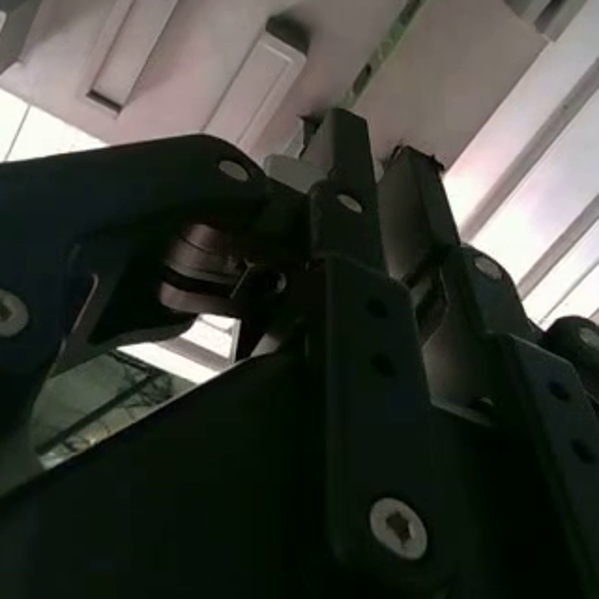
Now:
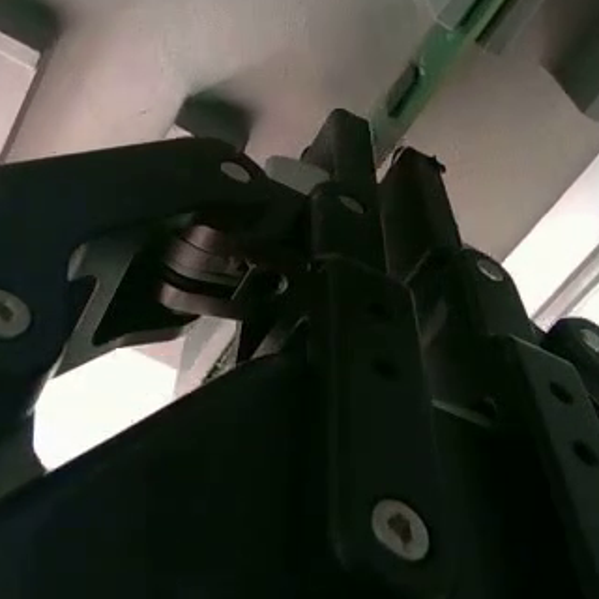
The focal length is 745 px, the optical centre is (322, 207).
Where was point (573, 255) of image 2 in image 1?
[523, 132]
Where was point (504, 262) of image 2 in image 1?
[476, 137]
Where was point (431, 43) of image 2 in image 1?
out of view
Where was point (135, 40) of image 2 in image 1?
out of view
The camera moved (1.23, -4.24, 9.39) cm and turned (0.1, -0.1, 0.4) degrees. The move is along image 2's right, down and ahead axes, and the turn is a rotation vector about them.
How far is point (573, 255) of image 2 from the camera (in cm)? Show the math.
In image 1: (523, 132)
Lens distortion: small
With the camera's turn undone = (523, 132) rotated by (-0.1, 0.1, -0.4) degrees = (524, 132)
Shift in y = 132 - 255 = -123 px
Pixels from centre = 132 - 207 = -75 px
Depth = (focal length × move down - pixels from centre × move ahead) / shift = (745 × (-4.24) - (-75) × 9.39) / (-123) = (-3158.8 - (-704.25)) / (-123) = -2454.55 / (-123) = 20.0 cm
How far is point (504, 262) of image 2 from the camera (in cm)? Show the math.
In image 1: (476, 137)
Lens distortion: small
With the camera's turn undone = (476, 137) rotated by (-0.1, 0.1, -0.4) degrees = (477, 137)
Shift in y = 137 - 262 = -125 px
Pixels from centre = 137 - 207 = -70 px
Depth = (focal length × move down - pixels from centre × move ahead) / shift = (745 × (-4.24) - (-70) × 9.39) / (-125) = (-3158.8 - (-657.3)) / (-125) = -2501.5 / (-125) = 20.0 cm
